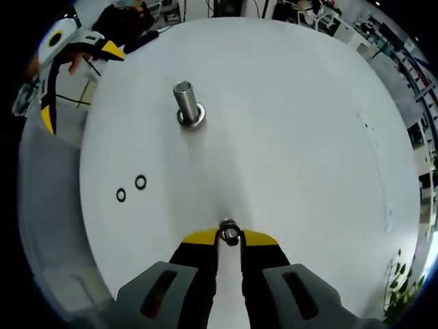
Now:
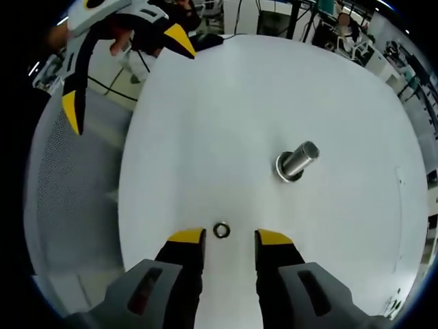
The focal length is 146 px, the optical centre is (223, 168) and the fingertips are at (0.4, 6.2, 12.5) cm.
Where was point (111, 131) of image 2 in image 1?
[72, 133]
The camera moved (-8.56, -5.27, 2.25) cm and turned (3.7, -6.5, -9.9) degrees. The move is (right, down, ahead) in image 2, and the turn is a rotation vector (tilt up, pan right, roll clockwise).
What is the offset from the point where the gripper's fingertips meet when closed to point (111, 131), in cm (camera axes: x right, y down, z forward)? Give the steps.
In image 1: (72, 133)
Lens distortion: too large to triangulate
Depth ≈ 18.1 cm
Right of the camera ≈ -18.4 cm
Down from the camera ≈ -5.9 cm
From the fingertips = (right, down, depth) - fingertips = (-18.4, -5.9, 18.1) - (0.4, 6.2, 12.5) = (-18.8, -12.1, 5.6) cm
Between the fingers? no
